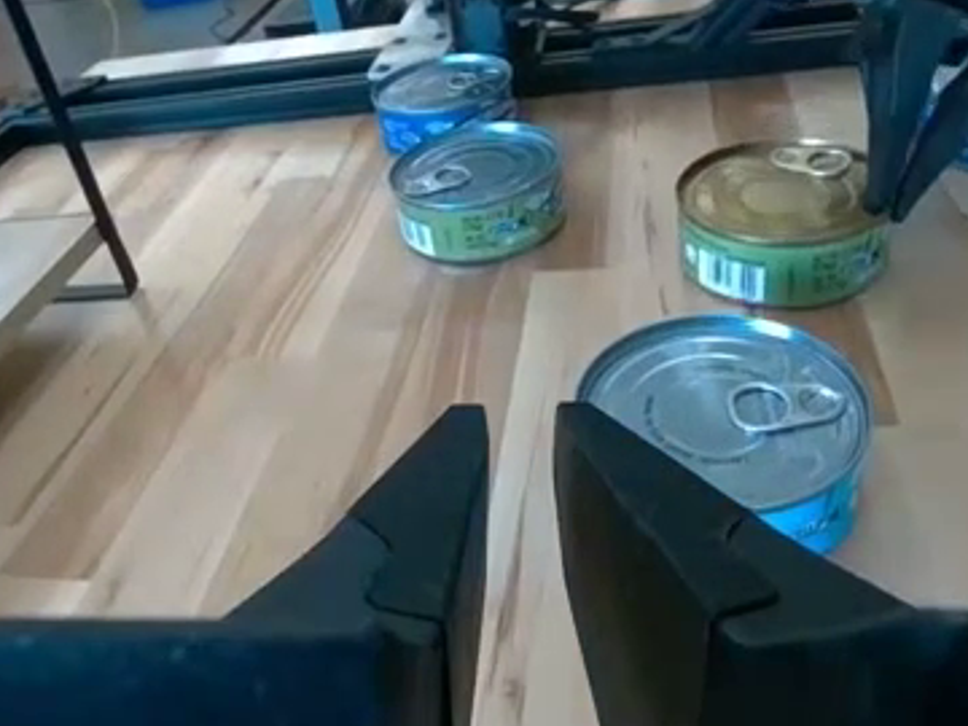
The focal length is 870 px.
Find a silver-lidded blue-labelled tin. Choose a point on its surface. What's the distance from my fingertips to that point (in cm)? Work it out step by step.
Where the fingertips would meet: at (530, 447), depth ≈ 11.0 cm
Silver-lidded blue-labelled tin: at (730, 428), depth ≈ 25.6 cm
Forward = object depth − fingertip depth = 25.6 − 11.0 = 14.6 cm
Right of the fingertips ≈ 7.2 cm
Down from the fingertips ≈ 2.0 cm
Total distance = √(forward² + right² + down²) = √(14.6² + 7.2² + 2.0²) = 16.4 cm
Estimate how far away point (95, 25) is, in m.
4.35
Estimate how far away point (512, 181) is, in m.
0.41
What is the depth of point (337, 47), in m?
0.72
